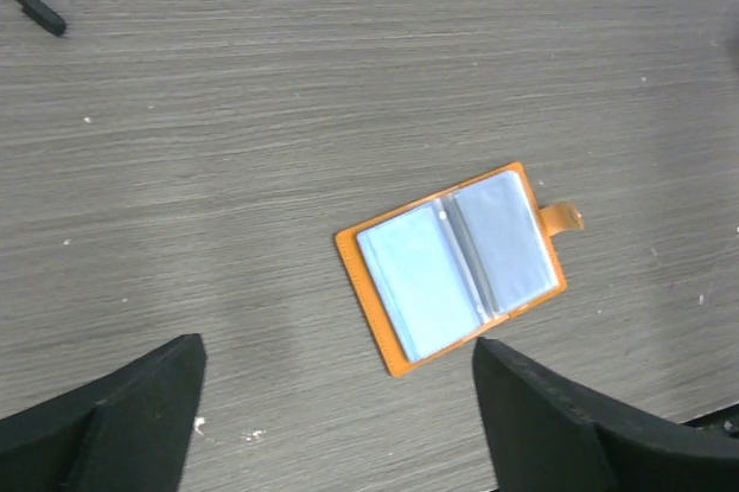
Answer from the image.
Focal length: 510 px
After spinning the image half a turn, is the orange cover located at (561, 218) on the left-hand side?
Answer: yes
To centre the orange cover located at (561, 218) in the shot, which way should the camera pan, left or right?
Answer: right
